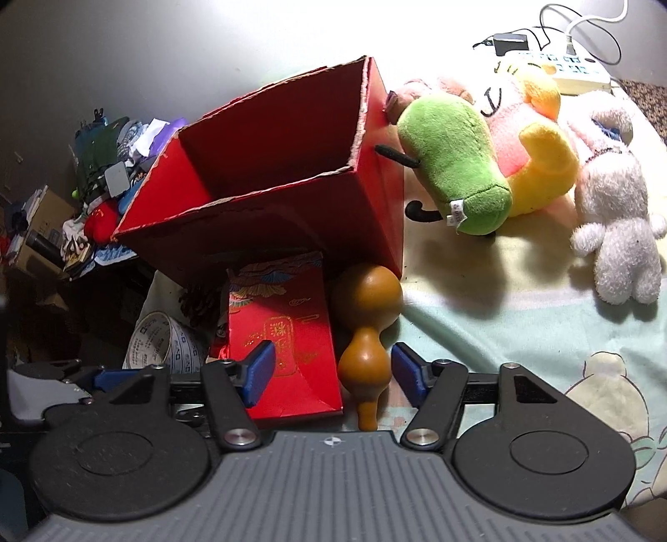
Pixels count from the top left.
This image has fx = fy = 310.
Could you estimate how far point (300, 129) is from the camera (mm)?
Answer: 319
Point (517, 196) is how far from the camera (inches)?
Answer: 7.8
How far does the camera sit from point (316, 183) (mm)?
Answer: 167
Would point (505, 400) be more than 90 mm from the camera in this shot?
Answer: No
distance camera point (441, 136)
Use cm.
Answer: 18.4
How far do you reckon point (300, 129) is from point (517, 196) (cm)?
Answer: 23.5
